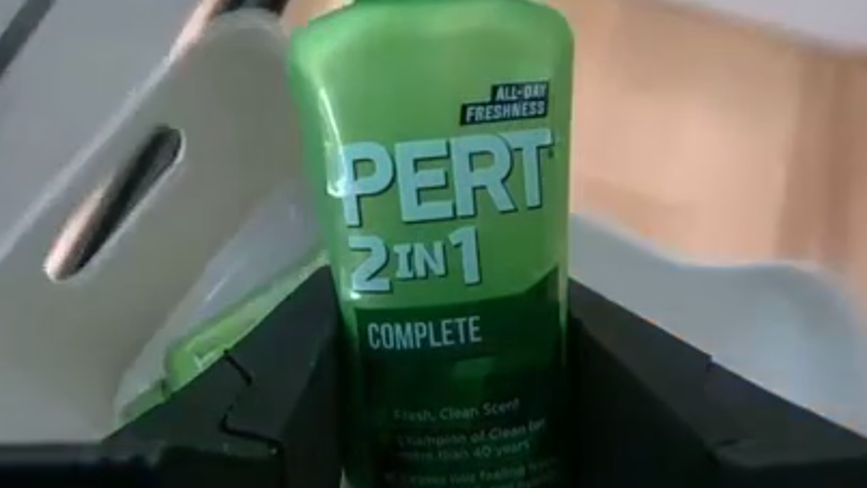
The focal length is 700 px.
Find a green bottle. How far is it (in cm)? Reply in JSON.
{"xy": [431, 67], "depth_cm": 8.2}
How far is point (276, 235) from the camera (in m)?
0.255
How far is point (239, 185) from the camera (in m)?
0.241
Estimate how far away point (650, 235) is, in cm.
24.7
